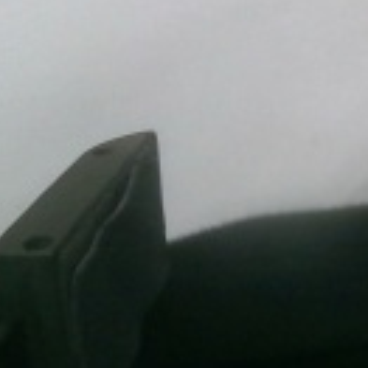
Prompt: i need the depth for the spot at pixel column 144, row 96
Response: The spot at pixel column 144, row 96 appears at a camera distance of 17.4 centimetres.

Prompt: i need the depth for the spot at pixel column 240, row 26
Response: The spot at pixel column 240, row 26 appears at a camera distance of 18.8 centimetres.

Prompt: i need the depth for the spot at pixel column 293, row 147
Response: The spot at pixel column 293, row 147 appears at a camera distance of 16.4 centimetres.

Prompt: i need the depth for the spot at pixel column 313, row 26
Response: The spot at pixel column 313, row 26 appears at a camera distance of 18.8 centimetres.

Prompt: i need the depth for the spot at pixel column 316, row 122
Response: The spot at pixel column 316, row 122 appears at a camera distance of 16.8 centimetres.

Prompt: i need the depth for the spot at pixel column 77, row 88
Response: The spot at pixel column 77, row 88 appears at a camera distance of 17.6 centimetres.

